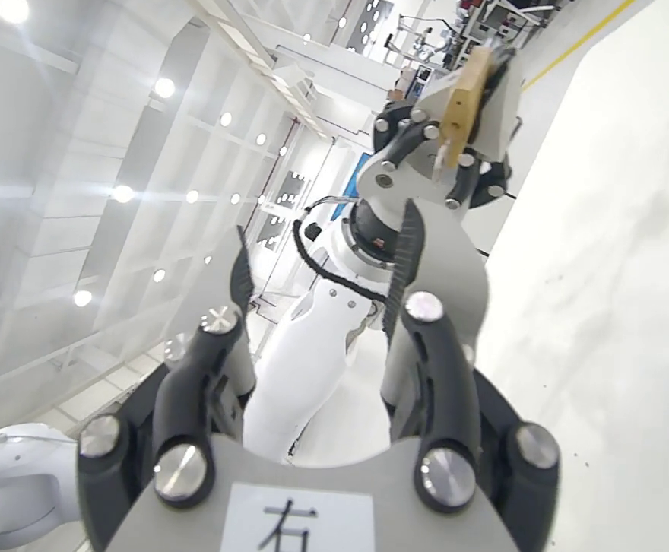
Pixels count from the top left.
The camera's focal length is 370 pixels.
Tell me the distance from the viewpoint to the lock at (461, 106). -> 15.3 centimeters
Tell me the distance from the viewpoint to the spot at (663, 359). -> 24.0 centimeters
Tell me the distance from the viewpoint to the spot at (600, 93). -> 44.0 centimeters
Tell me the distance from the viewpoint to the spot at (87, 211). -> 335.5 centimeters
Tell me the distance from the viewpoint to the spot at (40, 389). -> 382.6 centimeters
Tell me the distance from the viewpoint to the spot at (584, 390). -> 30.0 centimeters
